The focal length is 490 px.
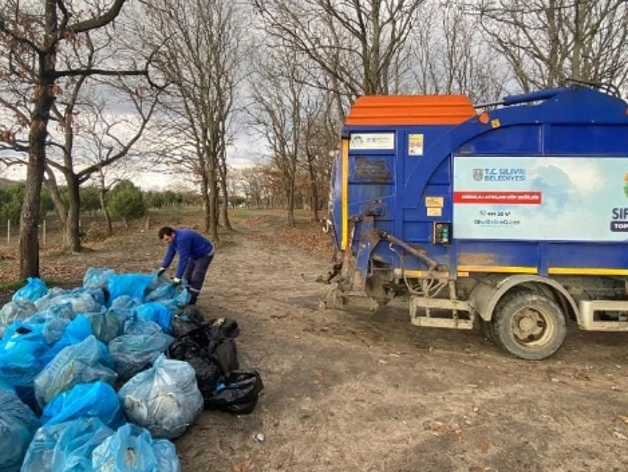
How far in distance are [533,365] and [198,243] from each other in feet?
15.9

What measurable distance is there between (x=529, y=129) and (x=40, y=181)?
8.31 meters

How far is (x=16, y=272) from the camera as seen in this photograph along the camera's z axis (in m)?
12.0

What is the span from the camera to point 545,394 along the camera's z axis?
4.71 m

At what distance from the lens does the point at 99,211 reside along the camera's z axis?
1637 inches

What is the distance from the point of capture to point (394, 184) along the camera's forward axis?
19.4 ft

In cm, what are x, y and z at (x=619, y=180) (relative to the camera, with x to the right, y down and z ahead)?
(343, -63, 570)

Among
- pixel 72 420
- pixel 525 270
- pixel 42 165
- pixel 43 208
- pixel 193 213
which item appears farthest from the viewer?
pixel 193 213

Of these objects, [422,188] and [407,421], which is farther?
[422,188]

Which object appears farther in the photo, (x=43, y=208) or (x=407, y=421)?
(x=43, y=208)

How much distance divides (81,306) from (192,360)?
1.79m

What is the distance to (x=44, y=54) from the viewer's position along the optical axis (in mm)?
8279

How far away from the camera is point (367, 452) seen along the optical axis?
3.63 metres

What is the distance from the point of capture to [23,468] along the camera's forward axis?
272cm

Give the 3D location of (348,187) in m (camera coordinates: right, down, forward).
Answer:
(0.42, -0.60, 5.98)

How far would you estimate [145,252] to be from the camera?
17.1 metres

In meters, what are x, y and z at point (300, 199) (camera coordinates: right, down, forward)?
(-1.83, -4.78, 63.09)

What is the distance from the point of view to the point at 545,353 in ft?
19.2

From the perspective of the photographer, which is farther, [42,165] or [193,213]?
[193,213]

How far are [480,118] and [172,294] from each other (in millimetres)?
4617

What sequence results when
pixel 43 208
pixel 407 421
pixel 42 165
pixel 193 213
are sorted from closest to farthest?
pixel 407 421, pixel 42 165, pixel 43 208, pixel 193 213

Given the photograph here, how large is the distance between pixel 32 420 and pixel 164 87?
8.10 metres

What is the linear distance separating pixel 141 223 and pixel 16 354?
110ft
